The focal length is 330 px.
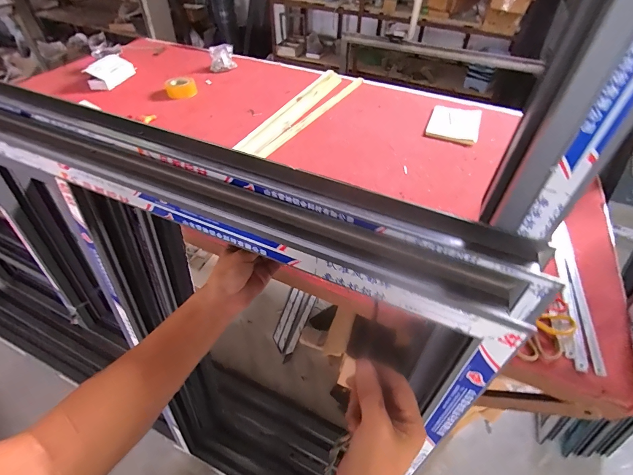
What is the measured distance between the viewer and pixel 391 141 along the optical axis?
1.23 metres

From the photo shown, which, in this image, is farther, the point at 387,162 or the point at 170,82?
the point at 170,82

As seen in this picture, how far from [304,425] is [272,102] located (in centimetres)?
138.0

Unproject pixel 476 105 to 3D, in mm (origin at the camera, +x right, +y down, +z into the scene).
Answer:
(670, -551, 1378)

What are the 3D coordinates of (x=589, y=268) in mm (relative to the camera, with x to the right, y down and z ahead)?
(691, 78, 833)

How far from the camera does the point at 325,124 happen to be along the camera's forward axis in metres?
1.31

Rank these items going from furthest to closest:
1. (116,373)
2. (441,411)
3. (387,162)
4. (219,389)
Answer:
1. (219,389)
2. (387,162)
3. (441,411)
4. (116,373)

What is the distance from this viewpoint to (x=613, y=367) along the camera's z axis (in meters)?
0.67

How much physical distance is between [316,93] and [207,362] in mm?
1219

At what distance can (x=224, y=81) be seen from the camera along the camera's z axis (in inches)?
64.31

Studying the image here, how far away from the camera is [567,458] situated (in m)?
1.23

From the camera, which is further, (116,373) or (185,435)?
(185,435)

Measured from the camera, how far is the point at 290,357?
1.48 m

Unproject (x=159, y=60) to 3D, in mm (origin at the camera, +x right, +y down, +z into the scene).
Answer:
(-842, -947, 1762)

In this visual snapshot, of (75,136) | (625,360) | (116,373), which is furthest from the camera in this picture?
(625,360)

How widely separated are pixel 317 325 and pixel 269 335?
22.9 cm

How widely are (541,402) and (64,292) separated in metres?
1.70

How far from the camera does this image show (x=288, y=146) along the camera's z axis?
47.20 inches

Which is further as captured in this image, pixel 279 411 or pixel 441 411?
pixel 279 411

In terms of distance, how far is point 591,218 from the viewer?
3.103ft

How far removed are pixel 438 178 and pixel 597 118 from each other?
32.80 inches

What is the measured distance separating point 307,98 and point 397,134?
0.44 m

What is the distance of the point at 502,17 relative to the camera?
207.8 centimetres
